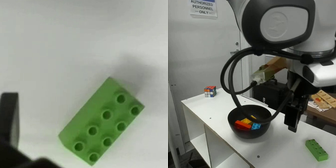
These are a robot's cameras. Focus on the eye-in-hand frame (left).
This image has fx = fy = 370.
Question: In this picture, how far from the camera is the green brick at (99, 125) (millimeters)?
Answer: ~294 mm

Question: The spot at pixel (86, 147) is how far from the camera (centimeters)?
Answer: ~29.5 cm

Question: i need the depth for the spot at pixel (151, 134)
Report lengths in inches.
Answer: ~13.0 in

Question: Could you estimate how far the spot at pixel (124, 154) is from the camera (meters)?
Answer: ~0.329 m

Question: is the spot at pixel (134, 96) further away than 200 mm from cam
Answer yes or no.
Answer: Yes

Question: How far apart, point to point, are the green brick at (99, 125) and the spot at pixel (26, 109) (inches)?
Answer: ~2.3 in

